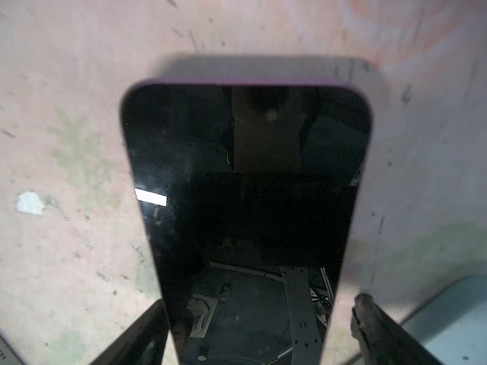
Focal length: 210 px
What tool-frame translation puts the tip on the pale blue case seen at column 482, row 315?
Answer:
right 4.0 inches, down 0.0 inches, back 0.1 inches
